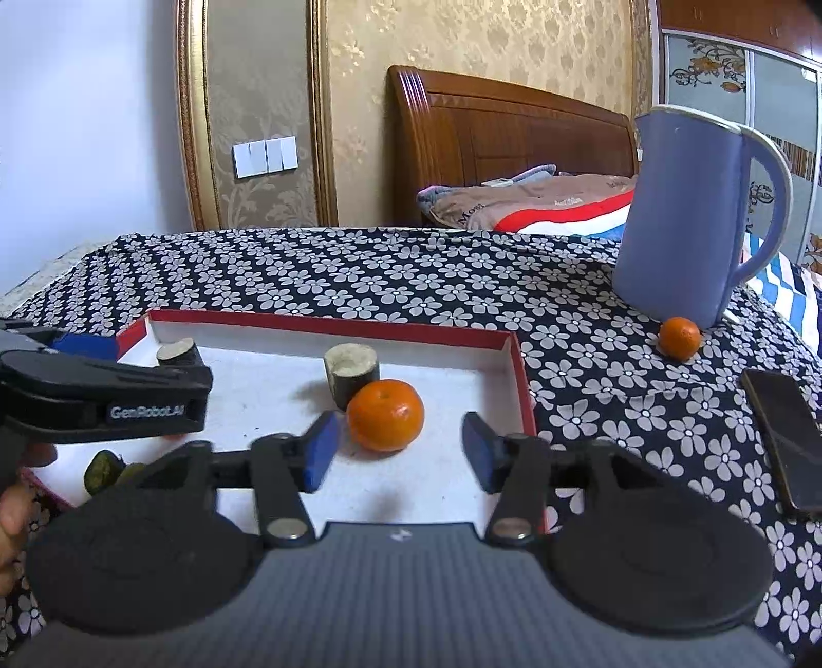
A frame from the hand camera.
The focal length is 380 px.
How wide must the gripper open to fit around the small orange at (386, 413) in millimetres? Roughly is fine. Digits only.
44

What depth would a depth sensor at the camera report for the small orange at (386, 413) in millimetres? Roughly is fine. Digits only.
205

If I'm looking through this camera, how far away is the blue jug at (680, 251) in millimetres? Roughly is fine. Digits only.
315

